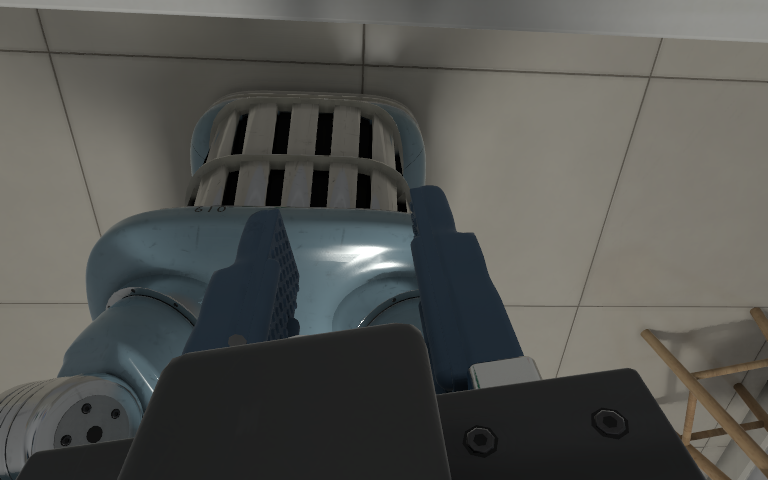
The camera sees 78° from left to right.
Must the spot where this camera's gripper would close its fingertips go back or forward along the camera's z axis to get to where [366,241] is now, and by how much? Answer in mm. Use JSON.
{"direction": "forward", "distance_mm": 418}

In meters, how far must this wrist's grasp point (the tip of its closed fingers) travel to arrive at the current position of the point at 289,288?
0.03

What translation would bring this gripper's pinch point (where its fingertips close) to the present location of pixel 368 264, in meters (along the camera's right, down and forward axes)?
(-0.008, 0.032, 0.429)

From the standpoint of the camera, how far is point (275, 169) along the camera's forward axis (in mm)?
750

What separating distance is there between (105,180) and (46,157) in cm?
12.0

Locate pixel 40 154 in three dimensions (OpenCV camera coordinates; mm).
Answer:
(-729, -182, 1012)

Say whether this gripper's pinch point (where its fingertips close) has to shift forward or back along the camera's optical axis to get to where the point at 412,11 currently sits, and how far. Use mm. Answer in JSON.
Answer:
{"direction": "forward", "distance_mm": 75}

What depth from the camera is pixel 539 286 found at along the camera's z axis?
1259 mm

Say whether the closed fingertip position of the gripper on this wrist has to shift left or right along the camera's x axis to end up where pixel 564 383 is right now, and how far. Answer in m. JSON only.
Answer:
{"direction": "right", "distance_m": 0.038}

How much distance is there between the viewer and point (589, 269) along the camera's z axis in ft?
4.08

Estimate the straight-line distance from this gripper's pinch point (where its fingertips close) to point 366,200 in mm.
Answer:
574

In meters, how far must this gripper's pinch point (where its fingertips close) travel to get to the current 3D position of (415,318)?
0.40

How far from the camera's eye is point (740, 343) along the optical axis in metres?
1.41

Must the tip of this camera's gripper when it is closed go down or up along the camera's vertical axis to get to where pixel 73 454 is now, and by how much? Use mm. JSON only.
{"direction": "down", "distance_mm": 35}

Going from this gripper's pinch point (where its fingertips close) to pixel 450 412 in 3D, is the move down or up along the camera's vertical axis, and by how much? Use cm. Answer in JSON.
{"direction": "down", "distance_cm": 2.7}

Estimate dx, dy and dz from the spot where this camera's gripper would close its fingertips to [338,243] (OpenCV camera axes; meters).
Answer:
(-0.044, 0.006, 0.417)

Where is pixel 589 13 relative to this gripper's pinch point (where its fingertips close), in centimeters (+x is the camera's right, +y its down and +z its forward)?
(11.3, -11.1, 8.0)

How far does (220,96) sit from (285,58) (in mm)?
157

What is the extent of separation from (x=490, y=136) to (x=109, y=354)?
32.83 inches

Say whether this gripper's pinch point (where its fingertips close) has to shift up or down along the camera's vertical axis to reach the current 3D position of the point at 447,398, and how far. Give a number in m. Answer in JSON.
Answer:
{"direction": "down", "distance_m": 0.026}
